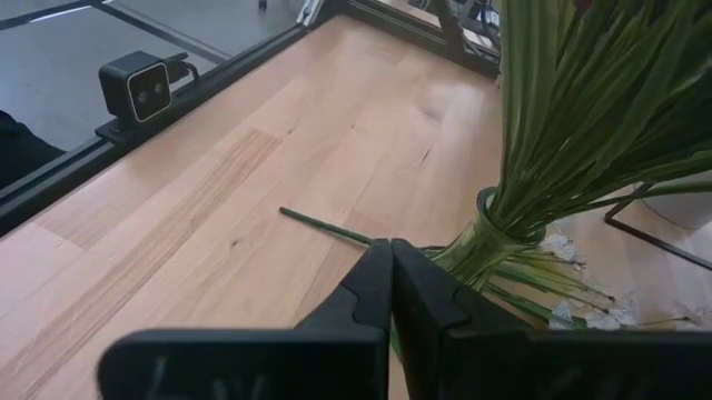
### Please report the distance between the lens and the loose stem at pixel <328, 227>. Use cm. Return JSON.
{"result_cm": 29.7}

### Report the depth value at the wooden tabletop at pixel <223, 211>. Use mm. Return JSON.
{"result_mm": 280}

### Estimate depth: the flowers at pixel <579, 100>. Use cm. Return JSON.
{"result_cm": 11.6}

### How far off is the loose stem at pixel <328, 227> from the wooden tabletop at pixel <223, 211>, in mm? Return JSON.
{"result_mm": 84}

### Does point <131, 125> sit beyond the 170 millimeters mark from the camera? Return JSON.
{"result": true}

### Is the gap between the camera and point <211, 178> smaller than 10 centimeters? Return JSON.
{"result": false}

